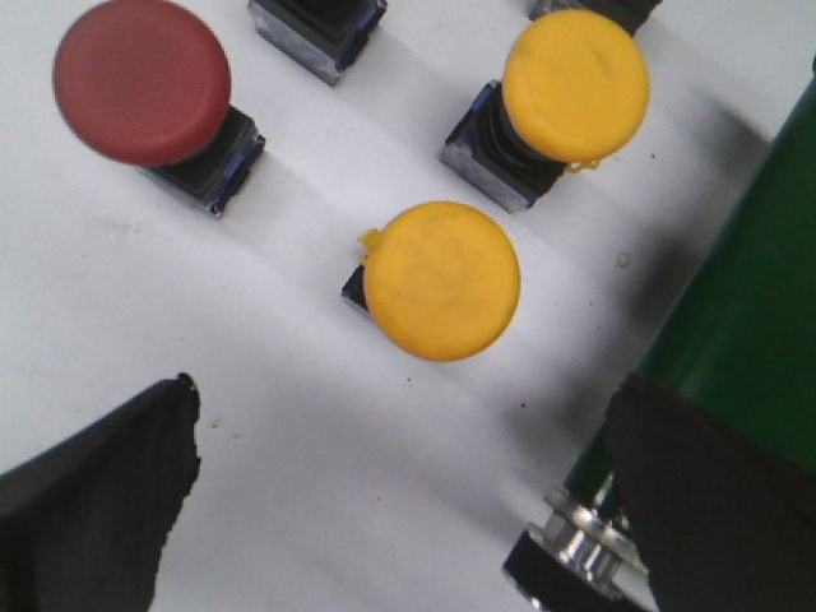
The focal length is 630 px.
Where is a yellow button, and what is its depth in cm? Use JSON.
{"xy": [443, 279], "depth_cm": 15.1}
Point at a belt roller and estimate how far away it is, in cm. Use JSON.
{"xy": [580, 537], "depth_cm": 15.7}
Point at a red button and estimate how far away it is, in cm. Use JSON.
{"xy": [142, 79], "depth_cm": 14.1}
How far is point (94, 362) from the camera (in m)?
0.21
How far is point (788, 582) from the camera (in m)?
0.07
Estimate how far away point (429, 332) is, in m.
0.15
